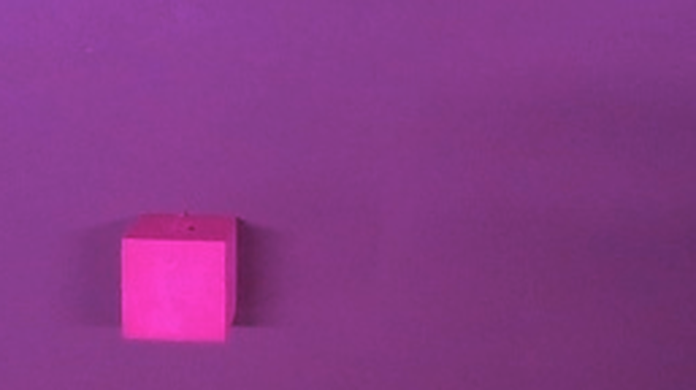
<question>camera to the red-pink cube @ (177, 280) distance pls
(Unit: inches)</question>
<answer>23.4</answer>
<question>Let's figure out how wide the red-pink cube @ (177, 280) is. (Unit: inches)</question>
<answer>2.6</answer>
